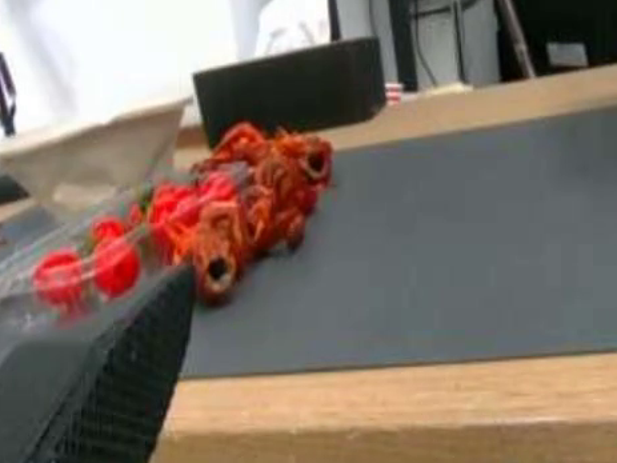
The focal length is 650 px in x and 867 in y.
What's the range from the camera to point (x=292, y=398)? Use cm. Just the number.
26.9
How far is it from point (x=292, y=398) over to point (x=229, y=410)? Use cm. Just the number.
2.7
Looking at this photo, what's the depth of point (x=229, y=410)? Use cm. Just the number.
27.6
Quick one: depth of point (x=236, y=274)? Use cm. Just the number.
40.9
